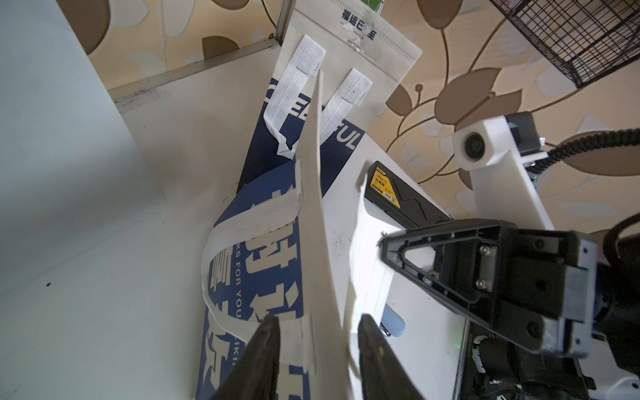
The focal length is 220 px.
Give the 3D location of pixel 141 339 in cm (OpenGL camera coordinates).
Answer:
(-19.4, -14.3, -24.4)

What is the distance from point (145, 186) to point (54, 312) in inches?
5.57

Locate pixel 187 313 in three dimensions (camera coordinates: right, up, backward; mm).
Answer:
(-159, -129, -270)

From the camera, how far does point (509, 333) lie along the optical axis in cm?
13.8

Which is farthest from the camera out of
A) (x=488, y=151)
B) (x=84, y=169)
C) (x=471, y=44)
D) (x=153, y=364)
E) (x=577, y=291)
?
(x=471, y=44)

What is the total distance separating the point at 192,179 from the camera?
13.23 inches

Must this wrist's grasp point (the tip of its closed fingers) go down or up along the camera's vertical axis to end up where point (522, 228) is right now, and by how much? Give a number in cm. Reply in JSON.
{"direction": "up", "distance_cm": 3.1}

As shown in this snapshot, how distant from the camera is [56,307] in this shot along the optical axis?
228mm

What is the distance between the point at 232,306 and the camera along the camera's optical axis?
0.205 meters

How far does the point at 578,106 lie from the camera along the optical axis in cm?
39.6

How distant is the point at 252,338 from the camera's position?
0.260 feet

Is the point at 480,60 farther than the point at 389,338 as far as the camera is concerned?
Yes

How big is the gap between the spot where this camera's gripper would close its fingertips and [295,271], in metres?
0.068

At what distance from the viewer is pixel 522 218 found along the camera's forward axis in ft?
0.535

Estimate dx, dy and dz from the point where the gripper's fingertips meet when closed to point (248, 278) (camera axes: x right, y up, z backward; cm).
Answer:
(-6.4, -1.6, -10.4)

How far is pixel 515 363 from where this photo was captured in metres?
0.366

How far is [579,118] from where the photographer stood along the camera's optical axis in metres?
0.403

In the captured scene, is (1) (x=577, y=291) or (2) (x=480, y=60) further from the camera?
(2) (x=480, y=60)

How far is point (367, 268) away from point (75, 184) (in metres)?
0.271

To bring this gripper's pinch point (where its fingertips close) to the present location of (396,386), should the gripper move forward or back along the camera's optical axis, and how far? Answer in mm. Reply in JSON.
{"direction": "back", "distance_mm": 35}

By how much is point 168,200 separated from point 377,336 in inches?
13.02

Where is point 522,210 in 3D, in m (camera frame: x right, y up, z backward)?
(0.148, -0.008, -0.162)

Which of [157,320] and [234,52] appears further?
[234,52]

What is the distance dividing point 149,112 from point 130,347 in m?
0.305

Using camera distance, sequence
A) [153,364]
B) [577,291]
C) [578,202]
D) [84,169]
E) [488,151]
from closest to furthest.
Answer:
[577,291] < [488,151] < [84,169] < [153,364] < [578,202]

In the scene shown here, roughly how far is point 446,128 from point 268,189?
1.629 feet

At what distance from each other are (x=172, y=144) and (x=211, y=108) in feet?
0.326
